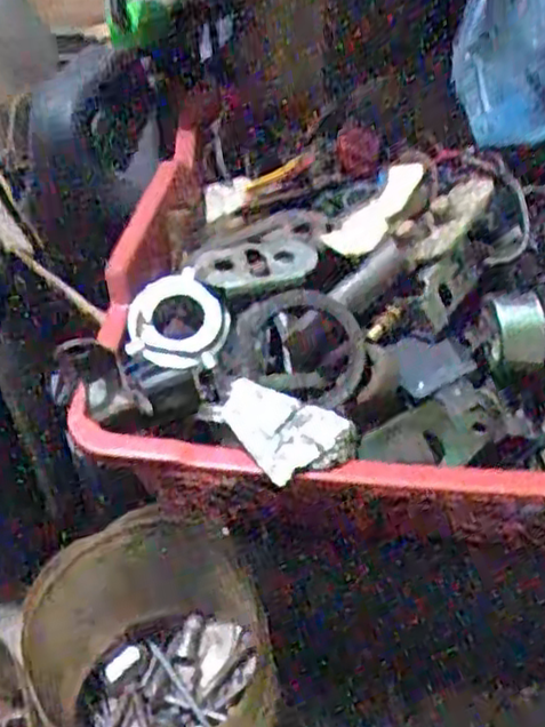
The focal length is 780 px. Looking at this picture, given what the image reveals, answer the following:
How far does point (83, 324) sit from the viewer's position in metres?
0.500

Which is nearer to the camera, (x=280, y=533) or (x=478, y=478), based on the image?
(x=478, y=478)

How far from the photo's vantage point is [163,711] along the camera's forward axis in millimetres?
511

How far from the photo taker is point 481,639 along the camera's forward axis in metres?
0.502

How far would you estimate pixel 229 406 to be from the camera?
310 millimetres

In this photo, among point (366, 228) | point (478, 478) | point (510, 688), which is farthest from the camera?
point (510, 688)

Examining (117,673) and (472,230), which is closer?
(472,230)

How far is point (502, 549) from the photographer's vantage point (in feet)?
1.675

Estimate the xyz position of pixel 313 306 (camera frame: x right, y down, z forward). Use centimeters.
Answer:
(1.7, -2.4, 32.6)

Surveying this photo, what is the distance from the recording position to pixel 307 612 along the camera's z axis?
1.691 feet

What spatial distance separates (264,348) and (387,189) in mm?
89

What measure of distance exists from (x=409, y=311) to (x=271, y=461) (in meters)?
0.084

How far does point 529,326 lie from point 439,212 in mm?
62

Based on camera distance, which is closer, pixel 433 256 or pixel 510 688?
pixel 433 256

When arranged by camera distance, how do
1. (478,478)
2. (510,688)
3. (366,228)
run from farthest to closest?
(510,688), (366,228), (478,478)

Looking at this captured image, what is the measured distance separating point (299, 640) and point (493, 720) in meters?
0.130

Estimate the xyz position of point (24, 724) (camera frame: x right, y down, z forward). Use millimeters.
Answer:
(-150, 219, 481)

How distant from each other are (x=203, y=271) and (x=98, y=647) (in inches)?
12.34

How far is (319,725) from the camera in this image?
1.624 feet

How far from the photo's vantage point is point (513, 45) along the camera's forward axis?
0.352m

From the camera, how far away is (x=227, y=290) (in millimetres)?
334

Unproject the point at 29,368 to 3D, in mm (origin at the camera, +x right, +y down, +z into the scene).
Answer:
(-157, 3, 512)

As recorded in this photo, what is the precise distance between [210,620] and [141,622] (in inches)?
1.97
